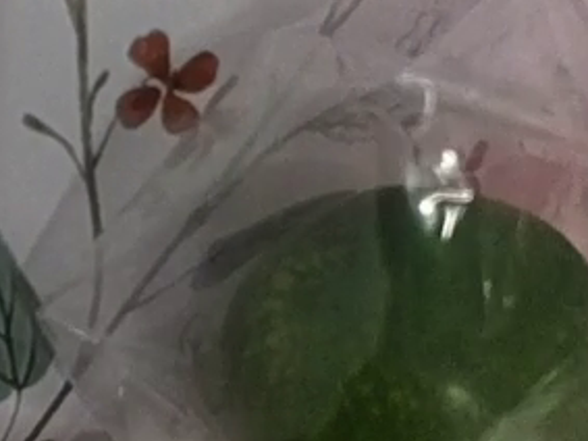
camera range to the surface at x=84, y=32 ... 0.08 m
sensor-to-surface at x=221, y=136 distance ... 0.09 m
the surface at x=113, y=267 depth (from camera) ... 0.09 m
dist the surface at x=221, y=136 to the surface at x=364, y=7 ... 0.03 m
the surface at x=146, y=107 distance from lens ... 0.09 m
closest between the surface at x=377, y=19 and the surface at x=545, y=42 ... the surface at x=377, y=19
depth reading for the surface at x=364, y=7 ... 0.10 m
